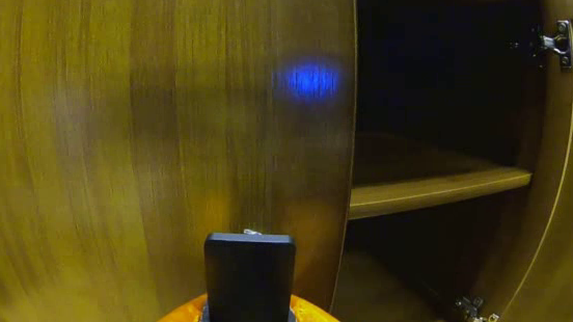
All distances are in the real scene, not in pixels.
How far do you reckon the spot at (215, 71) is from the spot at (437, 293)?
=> 45.4 centimetres
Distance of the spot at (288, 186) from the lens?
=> 13.6 centimetres
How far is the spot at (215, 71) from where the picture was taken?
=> 12.1 centimetres
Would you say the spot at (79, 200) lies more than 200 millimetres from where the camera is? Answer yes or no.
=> no
